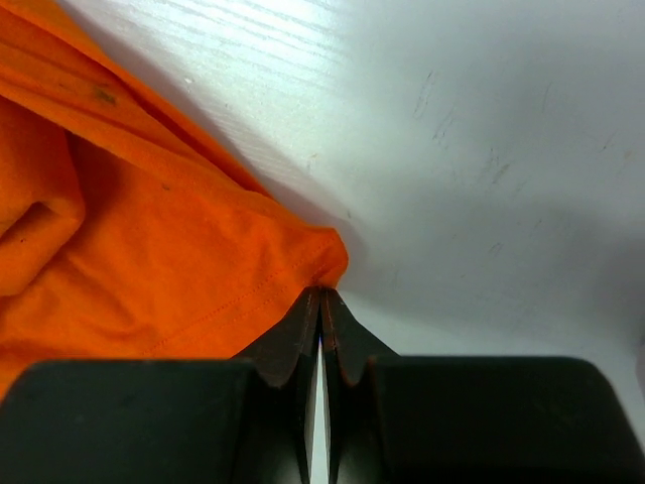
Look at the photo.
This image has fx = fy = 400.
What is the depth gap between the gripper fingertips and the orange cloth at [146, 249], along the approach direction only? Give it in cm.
Approximately 1.7 cm.

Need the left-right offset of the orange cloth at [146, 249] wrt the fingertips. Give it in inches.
2.7 in left.

